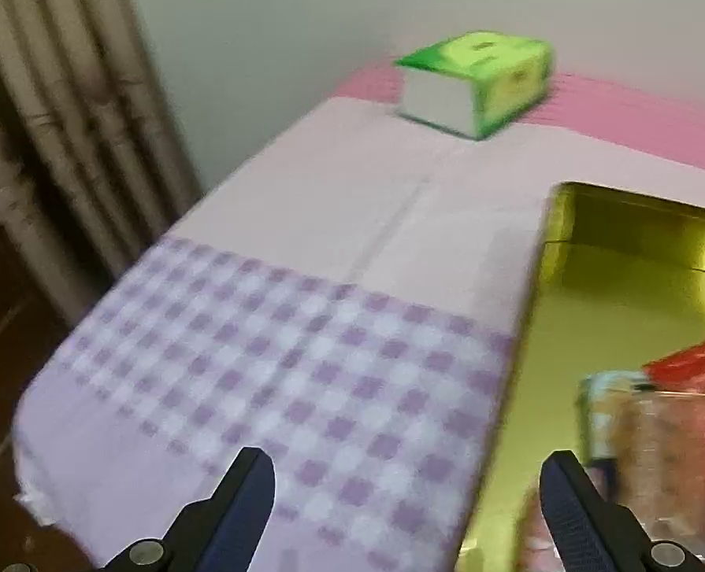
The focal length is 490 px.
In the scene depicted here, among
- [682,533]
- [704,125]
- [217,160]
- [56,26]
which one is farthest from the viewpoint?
[217,160]

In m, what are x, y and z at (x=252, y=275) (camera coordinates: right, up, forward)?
(-0.072, 0.008, 0.345)

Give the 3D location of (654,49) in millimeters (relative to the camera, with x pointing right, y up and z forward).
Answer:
(332, 281, 428)

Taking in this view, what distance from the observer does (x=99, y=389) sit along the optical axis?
0.300 meters

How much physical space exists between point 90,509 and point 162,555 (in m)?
0.226

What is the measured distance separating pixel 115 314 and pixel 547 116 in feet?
1.431

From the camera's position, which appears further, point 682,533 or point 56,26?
point 56,26

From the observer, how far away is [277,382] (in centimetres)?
27.6

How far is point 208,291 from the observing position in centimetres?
34.4

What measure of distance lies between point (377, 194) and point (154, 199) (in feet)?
2.664

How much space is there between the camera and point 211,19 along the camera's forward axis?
0.745 meters

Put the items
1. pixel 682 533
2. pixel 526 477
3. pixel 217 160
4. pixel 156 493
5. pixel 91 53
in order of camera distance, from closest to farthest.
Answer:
1. pixel 682 533
2. pixel 526 477
3. pixel 156 493
4. pixel 91 53
5. pixel 217 160

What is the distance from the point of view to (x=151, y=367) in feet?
0.998

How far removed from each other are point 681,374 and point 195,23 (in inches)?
35.42

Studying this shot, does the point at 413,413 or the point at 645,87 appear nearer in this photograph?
the point at 413,413

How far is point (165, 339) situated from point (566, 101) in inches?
17.89

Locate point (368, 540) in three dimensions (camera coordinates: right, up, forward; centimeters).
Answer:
(0.5, -11.7, 20.2)

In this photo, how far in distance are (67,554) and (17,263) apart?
0.617 m

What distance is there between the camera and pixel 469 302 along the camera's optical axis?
0.948 feet

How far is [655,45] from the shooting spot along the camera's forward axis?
423 mm

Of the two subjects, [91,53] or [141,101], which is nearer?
[91,53]

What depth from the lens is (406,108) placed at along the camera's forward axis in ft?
1.531

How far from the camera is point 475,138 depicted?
42.4 centimetres
